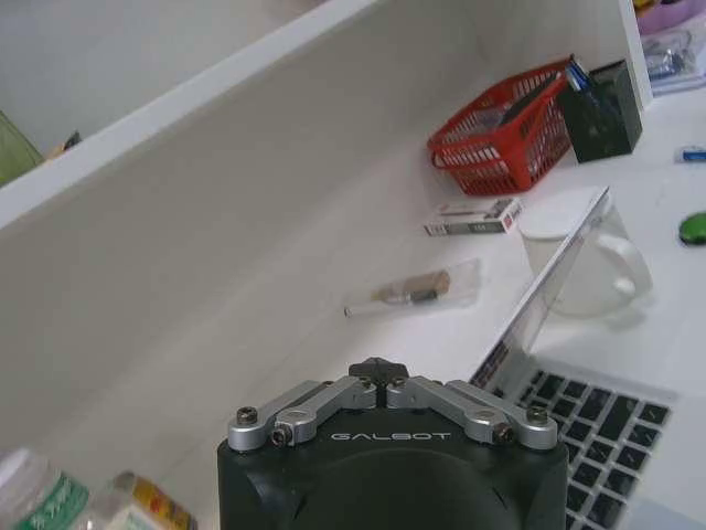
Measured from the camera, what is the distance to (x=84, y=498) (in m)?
0.317

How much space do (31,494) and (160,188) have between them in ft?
1.101

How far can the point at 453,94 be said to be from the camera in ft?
2.534

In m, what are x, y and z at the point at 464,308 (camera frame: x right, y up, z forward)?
(0.131, -0.045, 0.515)

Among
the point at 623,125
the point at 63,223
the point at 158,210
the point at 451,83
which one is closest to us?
the point at 63,223

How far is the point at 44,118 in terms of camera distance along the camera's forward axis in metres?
0.448

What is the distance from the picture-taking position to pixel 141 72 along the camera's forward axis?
1.618 ft

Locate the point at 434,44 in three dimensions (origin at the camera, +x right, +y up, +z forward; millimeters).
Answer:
(136, 384, 734)

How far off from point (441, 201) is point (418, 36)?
10.76 inches

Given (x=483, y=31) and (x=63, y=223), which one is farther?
(x=483, y=31)

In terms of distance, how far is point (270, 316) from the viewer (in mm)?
608

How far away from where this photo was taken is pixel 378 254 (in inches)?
27.80

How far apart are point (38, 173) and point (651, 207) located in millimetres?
572

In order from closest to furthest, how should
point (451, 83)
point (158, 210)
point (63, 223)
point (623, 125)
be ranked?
1. point (63, 223)
2. point (158, 210)
3. point (623, 125)
4. point (451, 83)

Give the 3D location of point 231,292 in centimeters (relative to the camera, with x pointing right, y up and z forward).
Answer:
(-16.3, -2.8, 57.5)

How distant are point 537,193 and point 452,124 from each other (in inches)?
8.23

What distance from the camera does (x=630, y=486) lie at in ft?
0.891

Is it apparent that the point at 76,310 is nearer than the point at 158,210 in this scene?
Yes

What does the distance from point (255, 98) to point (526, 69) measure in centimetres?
49.4

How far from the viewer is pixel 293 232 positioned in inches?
24.31

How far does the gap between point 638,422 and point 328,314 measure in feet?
1.418

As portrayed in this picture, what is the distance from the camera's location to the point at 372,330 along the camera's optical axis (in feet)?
1.881

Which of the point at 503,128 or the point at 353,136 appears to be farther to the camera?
the point at 353,136
